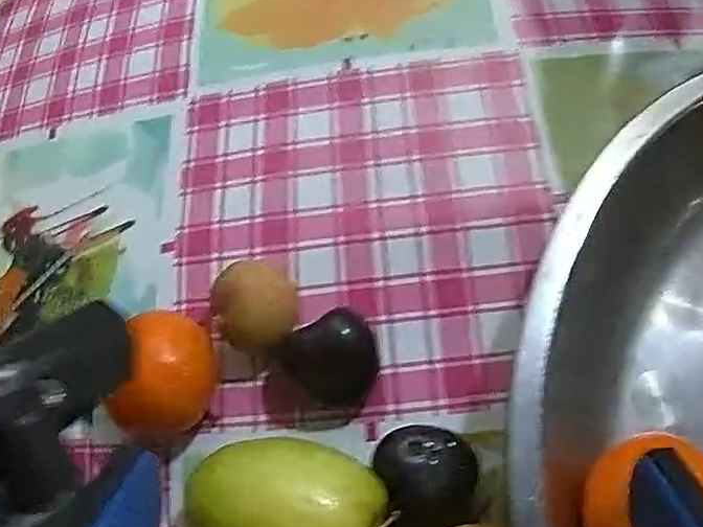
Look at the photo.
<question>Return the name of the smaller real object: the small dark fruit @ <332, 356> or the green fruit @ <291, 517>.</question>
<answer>The small dark fruit.</answer>
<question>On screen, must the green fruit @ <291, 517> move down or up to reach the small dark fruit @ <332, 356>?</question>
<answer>Up.</answer>
